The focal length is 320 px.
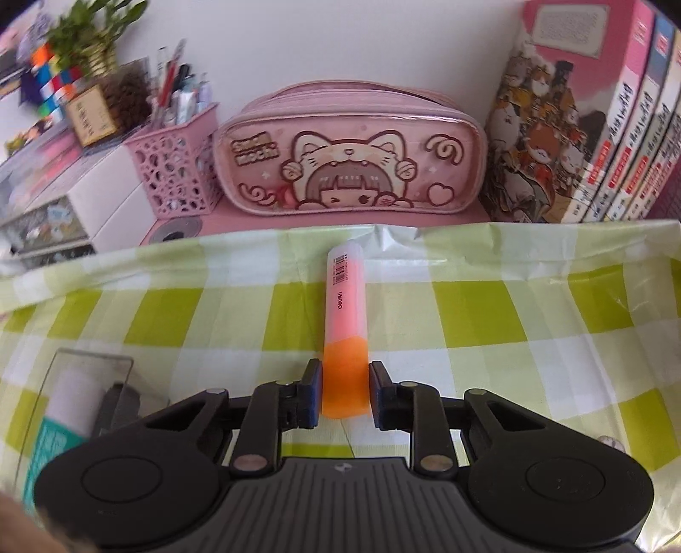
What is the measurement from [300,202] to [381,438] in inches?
7.39

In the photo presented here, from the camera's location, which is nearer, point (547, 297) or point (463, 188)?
point (547, 297)

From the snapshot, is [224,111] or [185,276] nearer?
[185,276]

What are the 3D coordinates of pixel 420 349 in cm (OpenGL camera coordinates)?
(4.3, -3.0, -17.4)

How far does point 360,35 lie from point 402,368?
0.908 feet

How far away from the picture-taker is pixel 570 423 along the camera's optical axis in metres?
0.13

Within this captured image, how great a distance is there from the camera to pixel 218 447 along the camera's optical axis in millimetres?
74

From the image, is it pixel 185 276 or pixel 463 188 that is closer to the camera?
pixel 185 276

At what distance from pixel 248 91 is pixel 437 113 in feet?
0.60

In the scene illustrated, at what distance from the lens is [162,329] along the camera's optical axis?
192mm

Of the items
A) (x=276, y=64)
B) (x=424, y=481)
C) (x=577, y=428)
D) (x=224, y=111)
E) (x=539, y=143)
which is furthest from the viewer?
(x=224, y=111)

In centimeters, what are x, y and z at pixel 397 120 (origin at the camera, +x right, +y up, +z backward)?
(3.9, 12.5, -19.9)

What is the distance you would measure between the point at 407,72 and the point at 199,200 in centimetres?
23.2

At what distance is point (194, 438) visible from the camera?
6.2cm

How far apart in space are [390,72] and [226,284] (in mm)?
238

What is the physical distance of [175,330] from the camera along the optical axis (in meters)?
0.19

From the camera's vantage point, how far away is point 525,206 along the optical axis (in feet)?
0.67

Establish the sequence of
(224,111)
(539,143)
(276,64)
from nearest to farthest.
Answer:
(539,143) → (276,64) → (224,111)

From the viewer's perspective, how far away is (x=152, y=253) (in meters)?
0.20

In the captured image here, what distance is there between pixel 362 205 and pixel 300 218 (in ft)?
0.17

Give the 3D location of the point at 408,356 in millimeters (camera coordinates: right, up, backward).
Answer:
(36, -34, -172)

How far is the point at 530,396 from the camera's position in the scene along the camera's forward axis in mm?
147

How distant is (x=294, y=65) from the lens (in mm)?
236
